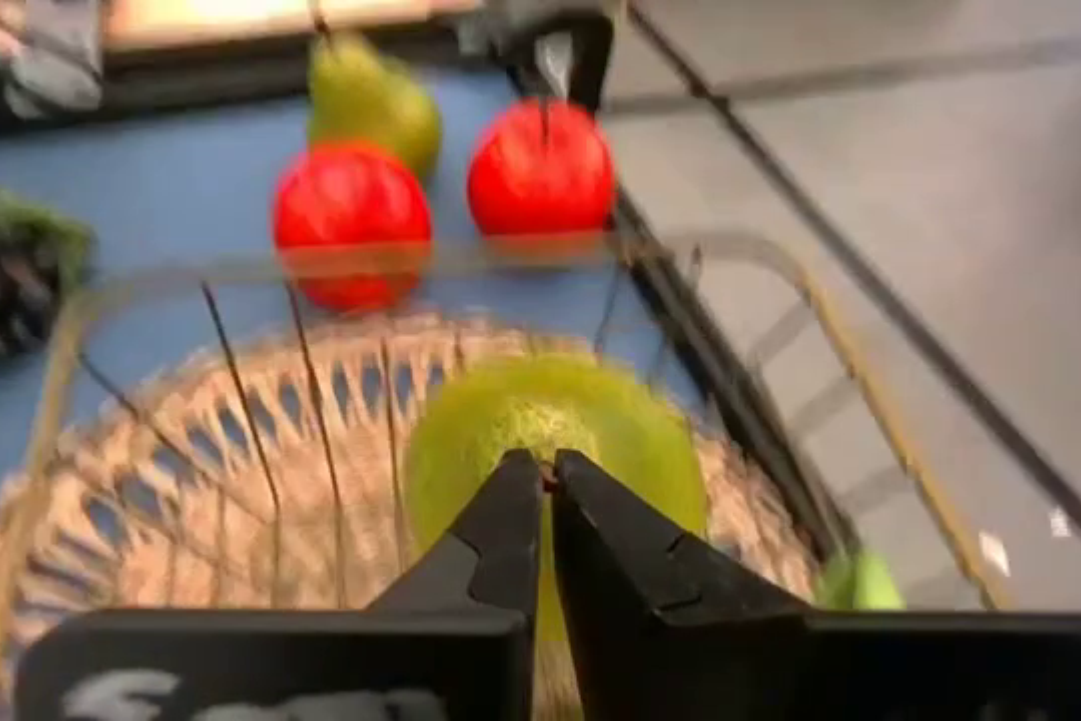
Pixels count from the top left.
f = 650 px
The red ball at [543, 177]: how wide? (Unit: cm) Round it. 7 cm
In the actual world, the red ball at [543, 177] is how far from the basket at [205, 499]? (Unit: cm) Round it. 22 cm
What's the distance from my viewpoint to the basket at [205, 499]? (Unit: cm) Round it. 28 cm
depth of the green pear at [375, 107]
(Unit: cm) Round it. 34 cm
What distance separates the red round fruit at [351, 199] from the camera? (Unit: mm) 296 mm
